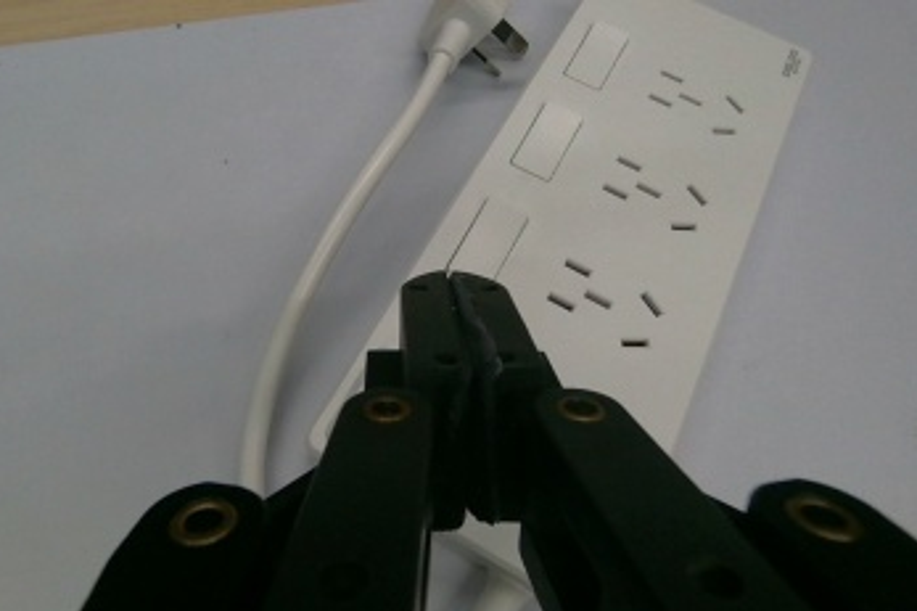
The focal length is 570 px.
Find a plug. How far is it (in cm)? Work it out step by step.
Location: (453, 25)
Opposite edges: (421, 38), (524, 38)
Span in the image = 524 - 421 = 103 px
True span ~ 4.0 cm
Depth = focal length * true span / span in the image = 570 * 4.0 / 103 = 22.1 cm
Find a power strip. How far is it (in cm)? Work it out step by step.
Location: (601, 218)
Opposite edges: (513, 112), (740, 253)
Span in the image = sqrt((740 - 513)**2 + (253 - 112)**2) = 267 px
True span ~ 8.4 cm
Depth = focal length * true span / span in the image = 570 * 8.4 / 267 = 17.9 cm
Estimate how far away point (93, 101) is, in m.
0.21
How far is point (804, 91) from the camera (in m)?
0.24
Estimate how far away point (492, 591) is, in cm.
14.5
